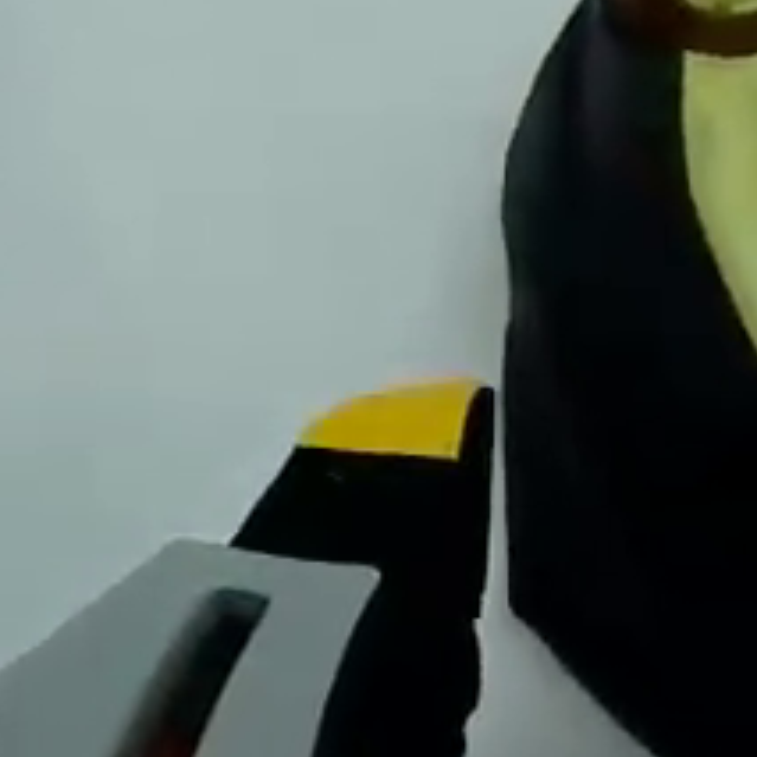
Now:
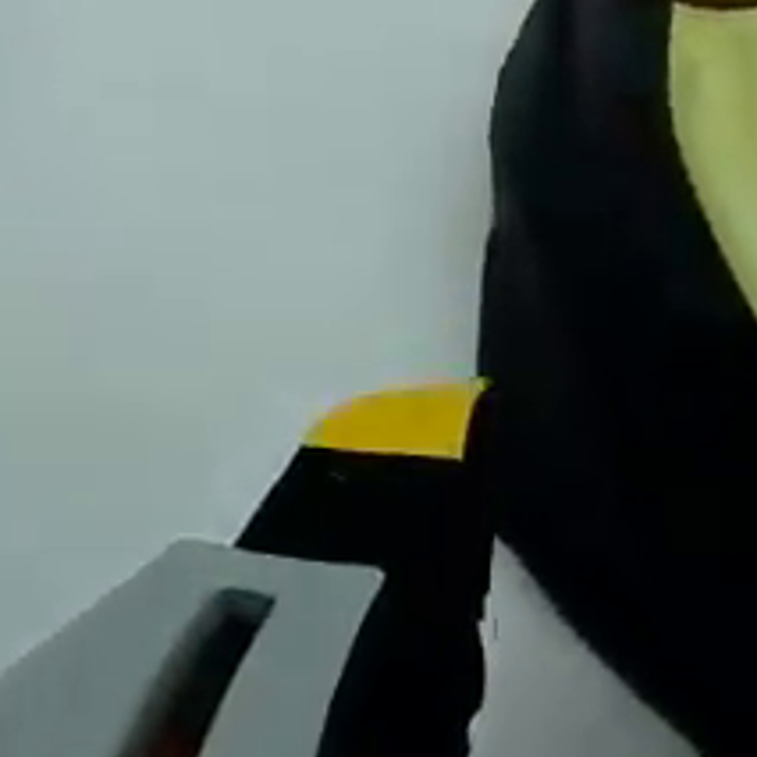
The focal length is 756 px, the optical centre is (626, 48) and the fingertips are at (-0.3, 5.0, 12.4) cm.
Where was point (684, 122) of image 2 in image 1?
[700, 186]
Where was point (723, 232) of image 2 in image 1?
[744, 303]
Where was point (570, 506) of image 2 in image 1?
[580, 566]
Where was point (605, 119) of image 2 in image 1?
[619, 186]
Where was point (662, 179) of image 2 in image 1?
[679, 246]
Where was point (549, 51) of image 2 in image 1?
[557, 115]
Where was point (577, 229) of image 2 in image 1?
[592, 297]
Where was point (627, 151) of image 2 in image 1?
[642, 219]
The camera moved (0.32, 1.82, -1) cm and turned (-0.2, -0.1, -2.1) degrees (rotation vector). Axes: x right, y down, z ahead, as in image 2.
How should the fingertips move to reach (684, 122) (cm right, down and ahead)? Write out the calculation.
In image 1: (700, 186)
Lens distortion: small
With the camera's turn undone = (700, 186) rotated by (0.2, 0.1, 2.1) degrees = (696, 186)
Parallax in y = 186 − 122 = 64 px
Pixels from centre = 186 − 48 = 138 px
Depth = (focal length × move down − pixels from centre × move ahead) / parallax = (756 × 1.82 − 138 × (-1)) / 64 = (1375.92 − (-138)) / 64 = 1513.92 / 64 = 23.7 cm
Right of the camera = (x − centre x) × depth / focal length = (684 − 626) × 23.7 / 756 = 1.8 cm
Down from the camera = (y − centre y) × depth / focal length = (122 − 48) × 23.7 / 756 = 2.3 cm
Offset = (right, down, depth) − fingertips = (1.8, 2.3, 23.7) − (-0.3, 5.0, 12.4) = (2.1, -2.7, 11.3) cm
Would closing now pinch that exact spot? no
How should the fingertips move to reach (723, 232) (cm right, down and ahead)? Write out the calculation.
In image 1: (744, 303)
Lens distortion: too large to triangulate
Depth ≈ 19.3 cm
Right of the camera = (x − centre x) × depth / focal length = (723 − 626) × 19.3 / 756 = 2.5 cm
Down from the camera = (y − centre y) × depth / focal length = (232 − 48) × 19.3 / 756 = 4.7 cm
Offset = (right, down, depth) − fingertips = (2.5, 4.7, 19.3) − (-0.3, 5.0, 12.4) = (2.8, -0.3, 6.9) cm
Would closing now pinch that exact spot? no
